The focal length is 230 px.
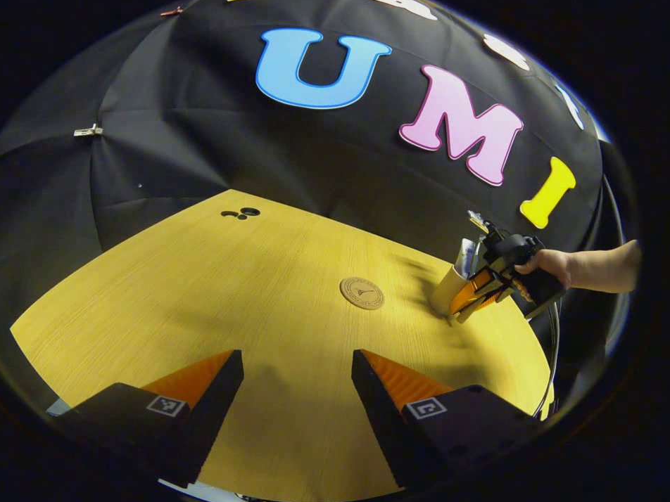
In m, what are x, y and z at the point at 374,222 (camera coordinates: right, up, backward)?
(0.127, 0.101, -0.698)

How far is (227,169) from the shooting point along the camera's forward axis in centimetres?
58.9

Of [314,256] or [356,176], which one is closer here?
[314,256]

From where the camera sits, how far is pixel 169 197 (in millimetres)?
546

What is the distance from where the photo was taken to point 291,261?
427mm

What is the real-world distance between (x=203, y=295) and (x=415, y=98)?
667 millimetres

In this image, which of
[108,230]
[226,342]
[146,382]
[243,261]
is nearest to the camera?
[146,382]

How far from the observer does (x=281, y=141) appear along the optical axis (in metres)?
0.54

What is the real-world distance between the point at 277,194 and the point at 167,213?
14.41 inches

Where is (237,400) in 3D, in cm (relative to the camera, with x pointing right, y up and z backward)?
(-8.8, -16.8, -16.0)

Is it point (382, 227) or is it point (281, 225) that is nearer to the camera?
point (281, 225)

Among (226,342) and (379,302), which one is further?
(379,302)

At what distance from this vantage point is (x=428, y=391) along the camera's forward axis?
0.09m

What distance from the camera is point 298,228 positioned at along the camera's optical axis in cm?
56.4

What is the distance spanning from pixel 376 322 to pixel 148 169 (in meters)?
0.75

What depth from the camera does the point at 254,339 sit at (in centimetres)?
23.9

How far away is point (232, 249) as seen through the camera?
387 millimetres

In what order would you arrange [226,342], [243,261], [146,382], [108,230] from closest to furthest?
[146,382] < [226,342] < [243,261] < [108,230]

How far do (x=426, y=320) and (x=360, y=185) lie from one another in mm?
438

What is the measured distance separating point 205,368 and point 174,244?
32.3 centimetres

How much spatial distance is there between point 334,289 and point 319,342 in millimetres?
137

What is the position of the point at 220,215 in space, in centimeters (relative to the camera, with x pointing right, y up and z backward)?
(-27.1, 10.0, -48.5)

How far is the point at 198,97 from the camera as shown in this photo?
40.9 centimetres
